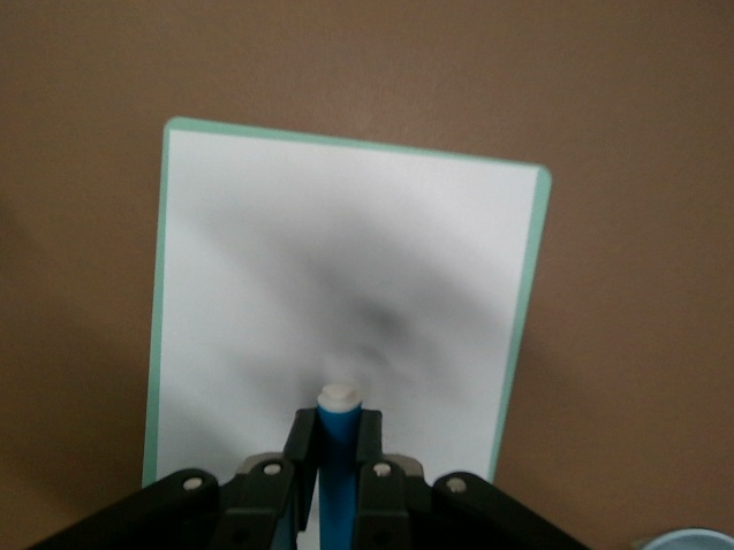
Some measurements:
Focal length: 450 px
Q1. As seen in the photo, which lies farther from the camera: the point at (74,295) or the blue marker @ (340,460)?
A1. point at (74,295)

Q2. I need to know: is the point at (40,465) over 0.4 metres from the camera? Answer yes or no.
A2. No

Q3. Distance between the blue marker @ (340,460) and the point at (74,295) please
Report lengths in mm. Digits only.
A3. 220

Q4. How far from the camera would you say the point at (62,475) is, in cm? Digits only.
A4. 29.5

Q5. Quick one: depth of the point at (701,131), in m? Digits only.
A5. 0.244

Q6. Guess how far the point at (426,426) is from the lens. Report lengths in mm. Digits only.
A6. 273

